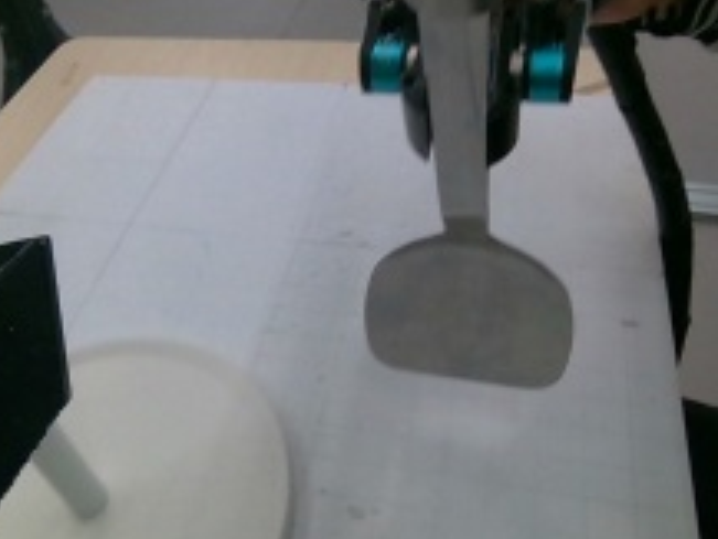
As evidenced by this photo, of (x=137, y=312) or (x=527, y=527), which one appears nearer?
(x=527, y=527)

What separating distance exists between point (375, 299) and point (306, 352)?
133 millimetres

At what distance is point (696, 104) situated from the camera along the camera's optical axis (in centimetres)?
159.1

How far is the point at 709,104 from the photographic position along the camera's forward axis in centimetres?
158.7

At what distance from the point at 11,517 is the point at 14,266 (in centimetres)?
34.5

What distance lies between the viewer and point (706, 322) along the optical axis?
1191 millimetres

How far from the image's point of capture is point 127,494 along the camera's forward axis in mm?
373

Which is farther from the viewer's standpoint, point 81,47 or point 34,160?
point 81,47

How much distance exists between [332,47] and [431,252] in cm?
46.1

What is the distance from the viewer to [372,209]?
0.52 meters

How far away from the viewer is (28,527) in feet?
1.20

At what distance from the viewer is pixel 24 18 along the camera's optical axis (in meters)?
1.34

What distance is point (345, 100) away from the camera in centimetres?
61.7

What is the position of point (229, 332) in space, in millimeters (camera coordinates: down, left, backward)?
(39, 82, -455)

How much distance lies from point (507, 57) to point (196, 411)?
279mm

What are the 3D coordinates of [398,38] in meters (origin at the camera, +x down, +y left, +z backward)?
(-0.070, -0.012, -0.214)

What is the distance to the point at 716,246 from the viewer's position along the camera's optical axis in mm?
1297

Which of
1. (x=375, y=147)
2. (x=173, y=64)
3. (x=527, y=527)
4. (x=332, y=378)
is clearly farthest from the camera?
(x=173, y=64)

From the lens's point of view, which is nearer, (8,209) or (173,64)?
(8,209)

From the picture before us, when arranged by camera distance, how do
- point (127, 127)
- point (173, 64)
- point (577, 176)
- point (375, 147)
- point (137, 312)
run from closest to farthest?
point (137, 312) < point (577, 176) < point (375, 147) < point (127, 127) < point (173, 64)

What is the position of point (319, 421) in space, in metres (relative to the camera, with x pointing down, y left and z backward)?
(0.085, 0.023, -0.408)

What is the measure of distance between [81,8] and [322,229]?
192.8cm

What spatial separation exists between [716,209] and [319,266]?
1101 millimetres
